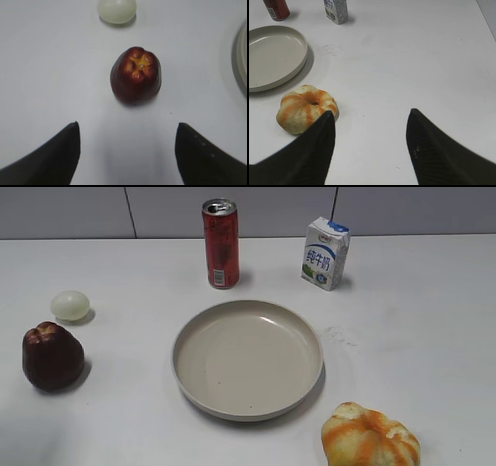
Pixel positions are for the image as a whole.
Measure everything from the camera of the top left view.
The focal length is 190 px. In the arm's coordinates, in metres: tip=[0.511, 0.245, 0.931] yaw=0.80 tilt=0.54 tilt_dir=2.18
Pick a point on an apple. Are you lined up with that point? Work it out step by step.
Apple: pixel (136, 75)
Going straight down, the gripper lands at: (113, 127)
Offset right in the picture ≈ 0.020 m
Offset up in the picture ≈ 0.061 m
Picture right, in the arm's axes = (cos(yaw), sin(yaw)) = (cos(0.80), sin(0.80)) = (0.697, 0.717)
Picture up, in the arm's axes = (-sin(yaw), cos(yaw)) = (-0.717, 0.697)
Move = offset right * picture right + offset up * picture up = 0.020 * (0.697, 0.717) + 0.061 * (-0.717, 0.697) = (-0.030, 0.057) m
Goal = tip + move = (0.511, 0.245) + (-0.030, 0.057) = (0.481, 0.302) m
Distance to move = sqrt((-0.030)^2 + 0.057^2) = 0.064 m
Lined up (within 0.02 m)? 0.064 >= 0.02, so no
